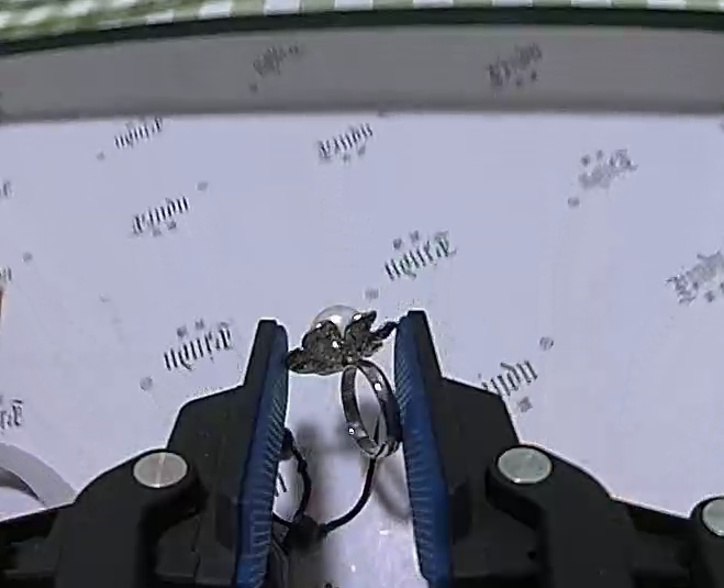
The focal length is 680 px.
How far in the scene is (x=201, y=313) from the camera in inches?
6.73

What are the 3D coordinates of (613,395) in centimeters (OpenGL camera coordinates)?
(5.6, -2.4, -14.3)

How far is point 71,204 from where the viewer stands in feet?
0.660

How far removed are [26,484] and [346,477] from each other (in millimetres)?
76

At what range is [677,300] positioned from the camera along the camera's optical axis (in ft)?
0.502

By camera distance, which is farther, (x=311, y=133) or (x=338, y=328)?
(x=311, y=133)

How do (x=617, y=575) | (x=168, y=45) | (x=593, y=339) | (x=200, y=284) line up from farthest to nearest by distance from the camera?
(x=168, y=45)
(x=200, y=284)
(x=593, y=339)
(x=617, y=575)

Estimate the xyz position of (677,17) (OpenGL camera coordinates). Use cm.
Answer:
(9.2, 7.6, -16.6)

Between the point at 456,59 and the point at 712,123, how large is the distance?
83mm

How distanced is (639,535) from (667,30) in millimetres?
151

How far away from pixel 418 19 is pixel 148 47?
88 mm

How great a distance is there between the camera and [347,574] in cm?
12.9

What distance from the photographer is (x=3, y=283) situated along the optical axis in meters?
0.185

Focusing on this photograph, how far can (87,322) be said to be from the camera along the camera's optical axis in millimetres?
174

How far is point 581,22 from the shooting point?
0.174 m

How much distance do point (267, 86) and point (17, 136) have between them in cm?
10.3

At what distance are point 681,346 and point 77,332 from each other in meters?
0.154

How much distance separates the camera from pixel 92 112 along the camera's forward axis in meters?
0.226

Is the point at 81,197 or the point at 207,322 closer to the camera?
the point at 207,322

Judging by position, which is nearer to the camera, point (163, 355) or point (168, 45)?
point (163, 355)

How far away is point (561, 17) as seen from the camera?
6.85 inches

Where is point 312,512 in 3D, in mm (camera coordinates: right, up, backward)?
(-10, -47, -137)

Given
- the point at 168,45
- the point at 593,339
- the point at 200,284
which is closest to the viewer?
the point at 593,339
